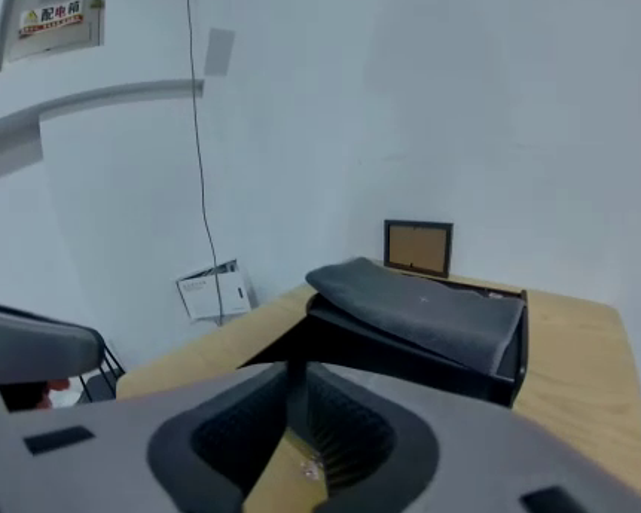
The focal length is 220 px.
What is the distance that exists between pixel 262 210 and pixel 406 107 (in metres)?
0.61

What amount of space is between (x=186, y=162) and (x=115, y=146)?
28.4 cm

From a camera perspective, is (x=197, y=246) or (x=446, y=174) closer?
(x=446, y=174)

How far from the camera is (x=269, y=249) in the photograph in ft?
2.89

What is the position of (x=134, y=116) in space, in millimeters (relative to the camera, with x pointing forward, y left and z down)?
(591, 682, -531)

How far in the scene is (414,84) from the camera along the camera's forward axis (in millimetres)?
357

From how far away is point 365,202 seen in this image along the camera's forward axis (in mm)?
538

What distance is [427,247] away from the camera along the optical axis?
1.502 feet

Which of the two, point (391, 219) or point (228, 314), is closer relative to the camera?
point (391, 219)

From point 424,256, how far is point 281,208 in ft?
1.61

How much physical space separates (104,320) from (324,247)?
0.90 m

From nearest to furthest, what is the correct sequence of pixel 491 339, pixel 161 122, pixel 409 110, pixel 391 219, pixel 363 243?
1. pixel 491 339
2. pixel 409 110
3. pixel 391 219
4. pixel 363 243
5. pixel 161 122

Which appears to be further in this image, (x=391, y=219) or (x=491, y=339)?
(x=391, y=219)

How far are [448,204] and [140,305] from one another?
41.95 inches

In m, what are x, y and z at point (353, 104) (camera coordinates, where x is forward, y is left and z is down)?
(0.459, -0.081, -0.347)

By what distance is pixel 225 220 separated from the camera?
930 millimetres

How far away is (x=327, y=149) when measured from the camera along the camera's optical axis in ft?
1.82

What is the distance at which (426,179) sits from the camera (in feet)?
1.38

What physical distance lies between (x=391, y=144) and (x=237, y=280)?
0.73 metres

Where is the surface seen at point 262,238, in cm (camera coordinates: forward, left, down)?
(90.2, 23.9, -7.4)

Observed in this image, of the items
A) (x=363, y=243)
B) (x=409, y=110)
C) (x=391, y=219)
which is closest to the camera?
(x=409, y=110)

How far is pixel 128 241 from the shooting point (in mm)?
670

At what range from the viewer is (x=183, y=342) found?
2.853 feet
